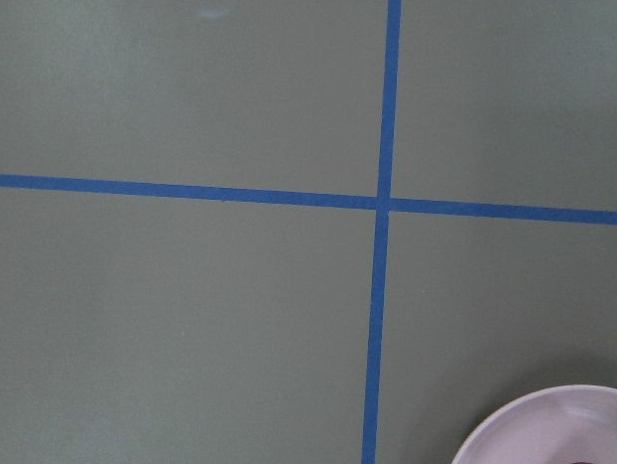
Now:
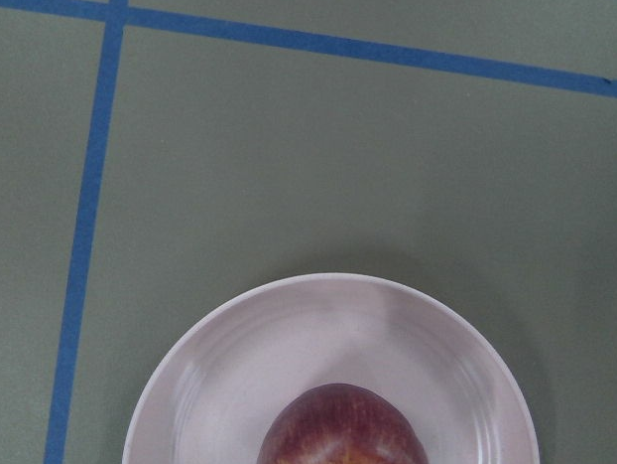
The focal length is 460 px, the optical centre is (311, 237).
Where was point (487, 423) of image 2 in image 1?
out of view
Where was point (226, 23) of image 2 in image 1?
[461, 204]
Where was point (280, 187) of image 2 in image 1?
[509, 317]
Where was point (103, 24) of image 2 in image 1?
[374, 211]
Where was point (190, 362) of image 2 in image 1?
[470, 451]
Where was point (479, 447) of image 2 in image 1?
out of view
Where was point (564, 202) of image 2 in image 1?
out of view
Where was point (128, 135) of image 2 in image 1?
[398, 288]
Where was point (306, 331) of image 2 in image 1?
[541, 422]
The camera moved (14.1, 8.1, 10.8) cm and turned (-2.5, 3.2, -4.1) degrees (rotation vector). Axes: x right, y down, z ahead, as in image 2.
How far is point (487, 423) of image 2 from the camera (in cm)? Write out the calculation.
In image 1: out of view, so can't triangulate
Depth by eye ≈ 23.6 cm
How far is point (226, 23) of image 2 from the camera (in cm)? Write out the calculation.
In image 1: (461, 204)
Lens distortion: small
With the camera's turn undone = (461, 204) rotated by (2.5, -3.2, 4.1) degrees = (436, 194)
Parallax in x = 436 − 226 = 210 px
Pixels from centre = 436 − 311 = 125 px
Depth = (focal length × move right − pixels from centre × move ahead) / parallax = (460 × 14.1 − 125 × 10.8) / 210 = (6486 − 1350) / 210 = 5136 / 210 = 24.5 cm
